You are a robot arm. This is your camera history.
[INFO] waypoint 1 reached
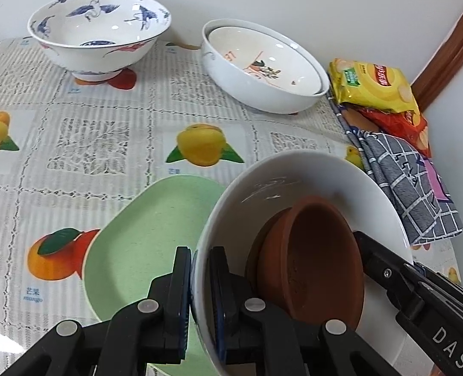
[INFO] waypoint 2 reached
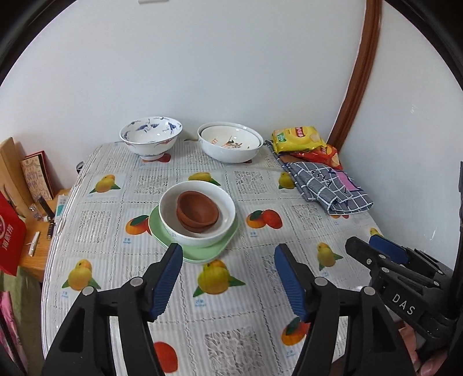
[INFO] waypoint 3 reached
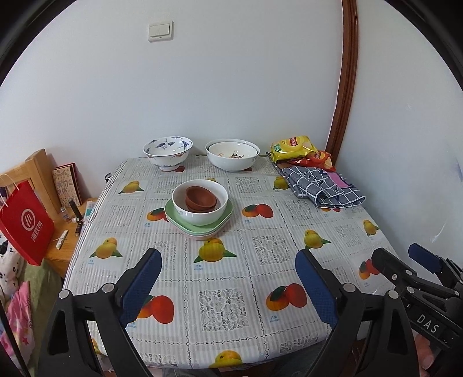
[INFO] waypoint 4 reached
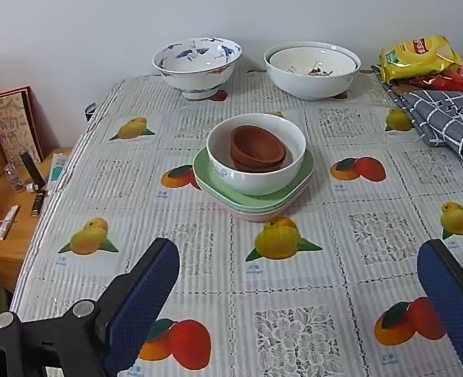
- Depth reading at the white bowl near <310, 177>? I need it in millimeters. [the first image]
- Its depth is about 134 millimeters.
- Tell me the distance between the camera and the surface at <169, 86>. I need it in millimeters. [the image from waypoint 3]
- About 542 millimeters.
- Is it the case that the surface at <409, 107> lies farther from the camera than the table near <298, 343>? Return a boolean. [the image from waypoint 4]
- true
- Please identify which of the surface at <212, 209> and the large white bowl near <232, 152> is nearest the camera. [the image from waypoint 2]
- The surface at <212, 209>, I think.
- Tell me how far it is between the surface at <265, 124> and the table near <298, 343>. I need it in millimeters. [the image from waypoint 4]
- About 282 millimeters, straight-line.
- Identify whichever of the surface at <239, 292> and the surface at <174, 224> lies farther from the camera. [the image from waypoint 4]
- That's the surface at <174, 224>.
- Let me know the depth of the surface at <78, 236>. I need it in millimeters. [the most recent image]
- The camera is 395 millimeters from the surface at <78, 236>.
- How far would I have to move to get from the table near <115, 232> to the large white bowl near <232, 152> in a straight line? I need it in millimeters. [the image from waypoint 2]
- Straight line: 327 millimeters.
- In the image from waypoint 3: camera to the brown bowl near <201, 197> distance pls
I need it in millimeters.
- It's 416 millimeters away.
